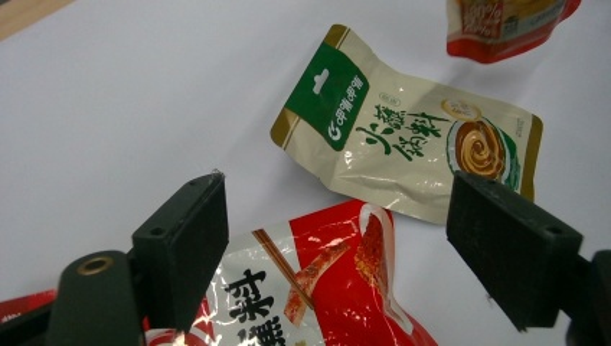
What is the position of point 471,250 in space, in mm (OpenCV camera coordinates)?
(46, 21, 86)

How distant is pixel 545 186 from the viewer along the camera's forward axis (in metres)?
0.21

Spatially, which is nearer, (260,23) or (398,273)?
(398,273)

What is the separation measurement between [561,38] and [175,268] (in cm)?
35.6

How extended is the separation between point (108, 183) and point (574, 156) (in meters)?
0.33

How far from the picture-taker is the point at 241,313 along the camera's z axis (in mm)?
174

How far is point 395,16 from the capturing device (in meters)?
0.29

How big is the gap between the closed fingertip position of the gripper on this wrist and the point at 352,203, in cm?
8.1

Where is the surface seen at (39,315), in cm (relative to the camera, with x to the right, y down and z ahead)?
(-5.0, 2.6, 5.8)

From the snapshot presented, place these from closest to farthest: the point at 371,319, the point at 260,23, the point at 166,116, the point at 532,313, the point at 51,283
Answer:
the point at 532,313 → the point at 371,319 → the point at 51,283 → the point at 166,116 → the point at 260,23

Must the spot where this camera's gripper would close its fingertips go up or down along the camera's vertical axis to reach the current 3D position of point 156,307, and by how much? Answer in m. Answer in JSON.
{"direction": "down", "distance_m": 0.022}

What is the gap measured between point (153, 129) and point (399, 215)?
18.9 cm

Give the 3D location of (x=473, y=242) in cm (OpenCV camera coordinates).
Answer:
(4.6, 1.9, 8.6)

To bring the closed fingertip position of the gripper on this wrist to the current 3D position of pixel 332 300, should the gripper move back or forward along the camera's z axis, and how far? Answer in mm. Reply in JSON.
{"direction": "forward", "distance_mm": 49}

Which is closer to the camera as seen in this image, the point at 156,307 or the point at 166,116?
the point at 156,307

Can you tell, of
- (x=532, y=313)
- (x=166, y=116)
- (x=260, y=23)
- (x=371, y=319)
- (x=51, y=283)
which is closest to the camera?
(x=532, y=313)

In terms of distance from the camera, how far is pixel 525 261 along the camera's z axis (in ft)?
0.22

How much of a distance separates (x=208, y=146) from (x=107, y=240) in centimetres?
8.9

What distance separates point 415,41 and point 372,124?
108mm

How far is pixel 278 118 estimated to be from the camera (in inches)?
7.29

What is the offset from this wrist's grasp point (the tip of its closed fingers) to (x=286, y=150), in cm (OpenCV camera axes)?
(-2.1, -2.0, 6.4)

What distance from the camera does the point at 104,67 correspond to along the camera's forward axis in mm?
263

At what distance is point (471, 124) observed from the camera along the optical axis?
0.22 meters

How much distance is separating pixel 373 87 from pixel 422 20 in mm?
100

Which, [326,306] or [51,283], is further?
[51,283]

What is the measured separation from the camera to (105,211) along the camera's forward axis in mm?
208

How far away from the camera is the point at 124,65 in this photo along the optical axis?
0.863 feet
